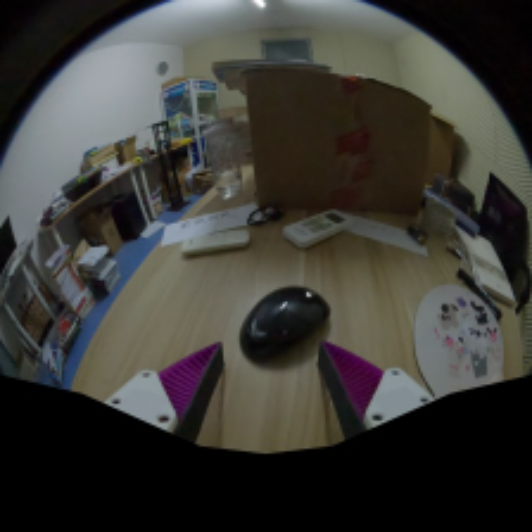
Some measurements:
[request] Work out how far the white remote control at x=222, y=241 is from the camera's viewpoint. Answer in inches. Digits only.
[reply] 13.7
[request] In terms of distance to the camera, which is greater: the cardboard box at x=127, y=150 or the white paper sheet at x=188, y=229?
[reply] cardboard box
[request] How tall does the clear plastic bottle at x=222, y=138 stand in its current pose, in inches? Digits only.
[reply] 7.7
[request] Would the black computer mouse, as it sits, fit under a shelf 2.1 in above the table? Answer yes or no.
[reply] Yes.
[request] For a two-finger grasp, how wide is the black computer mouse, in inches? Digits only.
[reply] 2.1
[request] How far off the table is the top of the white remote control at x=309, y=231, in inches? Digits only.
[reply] 0.8
